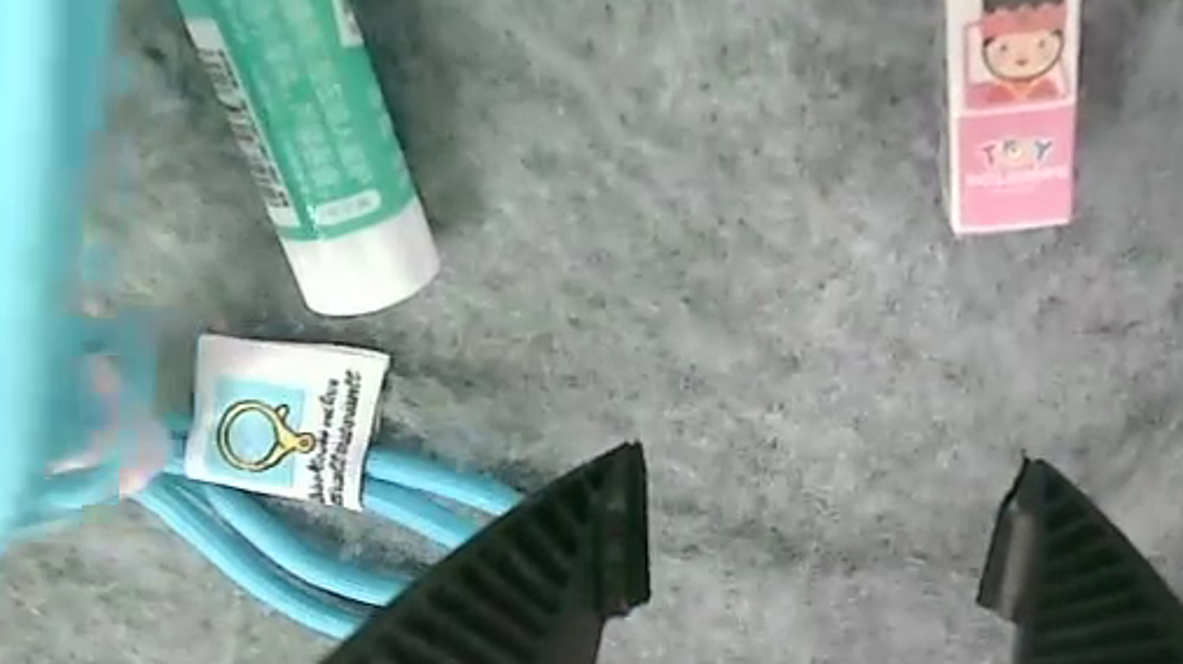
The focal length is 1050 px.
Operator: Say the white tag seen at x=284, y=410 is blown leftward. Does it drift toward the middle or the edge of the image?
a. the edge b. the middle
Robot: a.
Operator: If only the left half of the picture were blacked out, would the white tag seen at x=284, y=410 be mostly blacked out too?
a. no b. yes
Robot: b.
